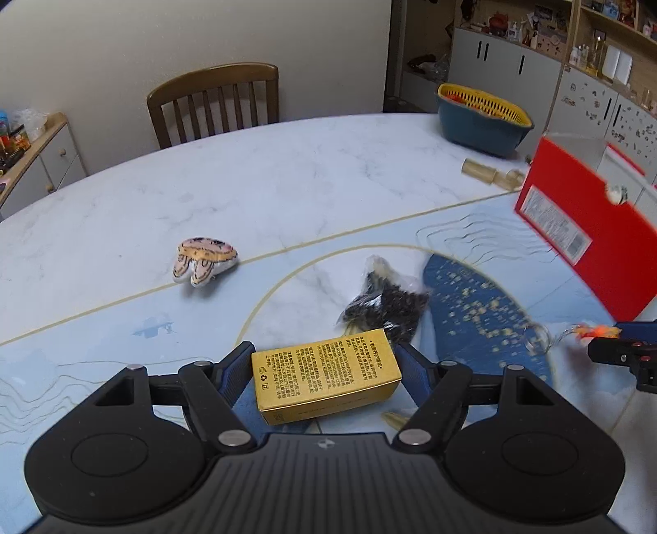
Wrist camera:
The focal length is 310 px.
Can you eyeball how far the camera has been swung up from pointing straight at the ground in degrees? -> 43 degrees.
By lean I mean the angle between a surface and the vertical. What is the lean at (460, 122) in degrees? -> 21 degrees.
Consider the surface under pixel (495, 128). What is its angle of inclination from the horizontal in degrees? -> 68 degrees.
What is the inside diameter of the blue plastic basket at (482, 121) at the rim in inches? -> 6.8 inches.
